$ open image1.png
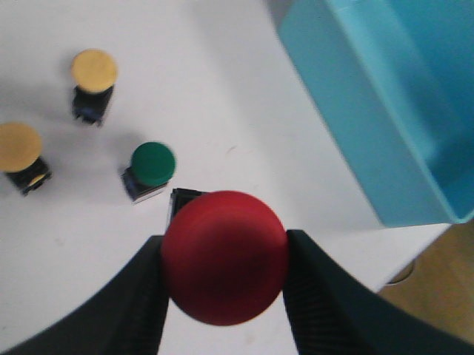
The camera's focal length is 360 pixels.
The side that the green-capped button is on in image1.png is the left.
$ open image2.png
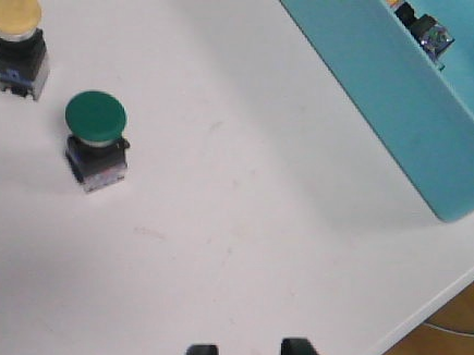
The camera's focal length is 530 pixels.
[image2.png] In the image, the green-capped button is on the left.
